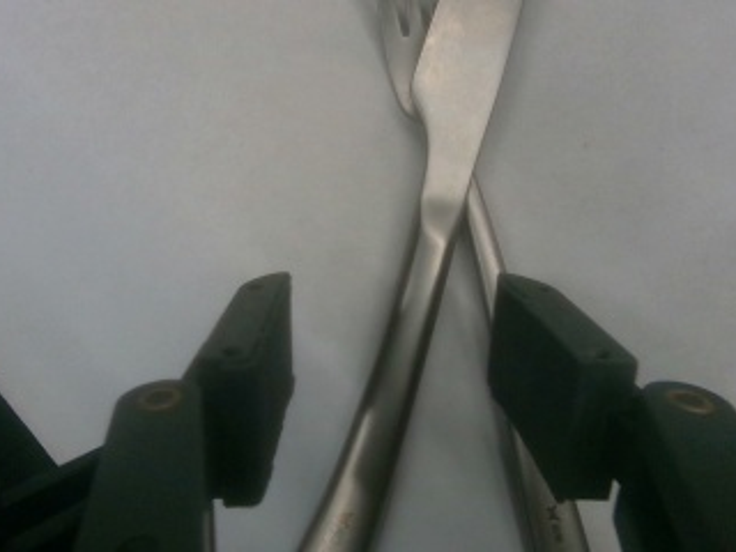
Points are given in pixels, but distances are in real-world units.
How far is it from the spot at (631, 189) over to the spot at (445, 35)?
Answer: Roughly 2.4 inches in a straight line.
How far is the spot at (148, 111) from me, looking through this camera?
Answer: About 5.3 inches.
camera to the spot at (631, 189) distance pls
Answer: 5.0 inches, roughly.
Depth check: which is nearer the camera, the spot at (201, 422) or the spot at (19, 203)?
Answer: Pretty sure it's the spot at (201, 422).
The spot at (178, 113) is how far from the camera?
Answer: About 5.3 inches.
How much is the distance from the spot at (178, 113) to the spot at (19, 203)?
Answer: 2.0 inches or so.
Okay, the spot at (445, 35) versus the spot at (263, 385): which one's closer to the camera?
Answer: The spot at (263, 385) is closer to the camera.
